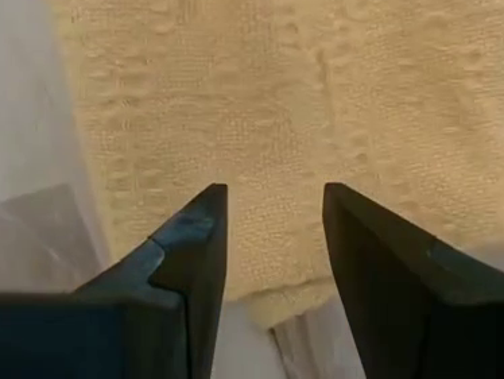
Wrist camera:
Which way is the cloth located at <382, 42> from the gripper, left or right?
right
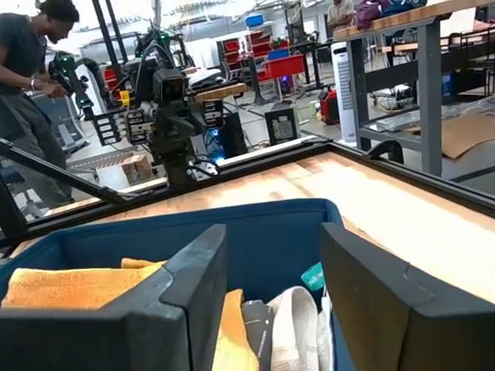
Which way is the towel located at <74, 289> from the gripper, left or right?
left
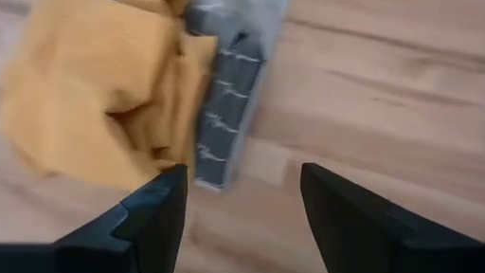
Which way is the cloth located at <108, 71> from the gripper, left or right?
left
